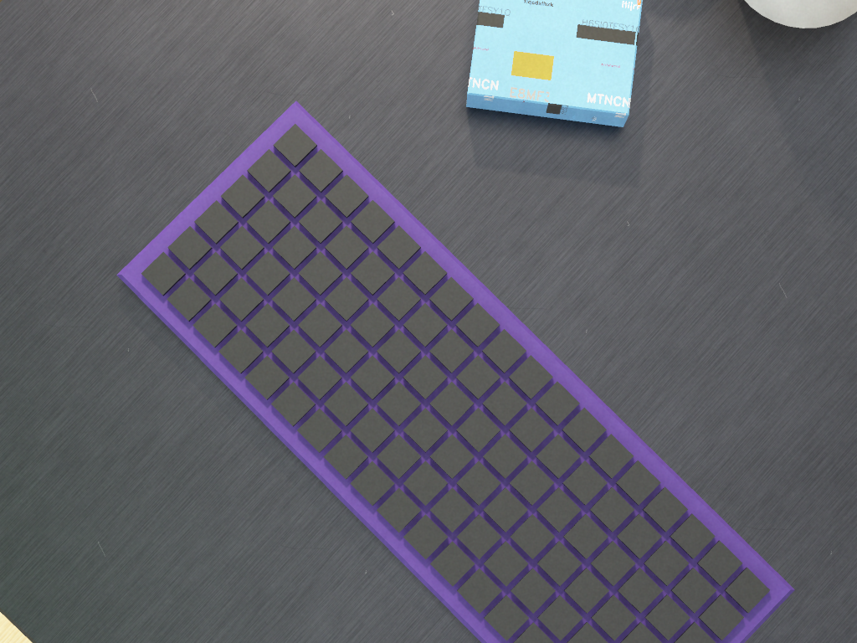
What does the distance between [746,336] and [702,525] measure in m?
0.103

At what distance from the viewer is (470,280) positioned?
0.888 meters

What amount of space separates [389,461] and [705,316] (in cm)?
18.1

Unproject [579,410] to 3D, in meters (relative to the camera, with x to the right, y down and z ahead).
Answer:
(0.077, 0.045, 0.880)

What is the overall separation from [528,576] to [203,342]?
0.667 feet

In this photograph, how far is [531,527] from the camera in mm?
869

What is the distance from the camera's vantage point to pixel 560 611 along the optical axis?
86.4 cm

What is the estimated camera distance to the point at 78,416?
893 millimetres

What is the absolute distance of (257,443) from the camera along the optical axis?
0.891 m

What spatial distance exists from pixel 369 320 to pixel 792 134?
0.245 metres

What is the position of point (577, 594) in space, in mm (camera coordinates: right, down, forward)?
(74, 136, 865)

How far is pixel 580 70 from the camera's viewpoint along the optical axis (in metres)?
0.889

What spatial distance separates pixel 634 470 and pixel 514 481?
0.061 m

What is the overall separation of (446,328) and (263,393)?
99 millimetres

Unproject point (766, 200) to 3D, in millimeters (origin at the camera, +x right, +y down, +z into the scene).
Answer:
(177, -64, 908)

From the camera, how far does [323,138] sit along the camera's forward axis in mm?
898

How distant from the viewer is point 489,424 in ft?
2.873

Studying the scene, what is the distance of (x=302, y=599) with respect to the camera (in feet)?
2.891
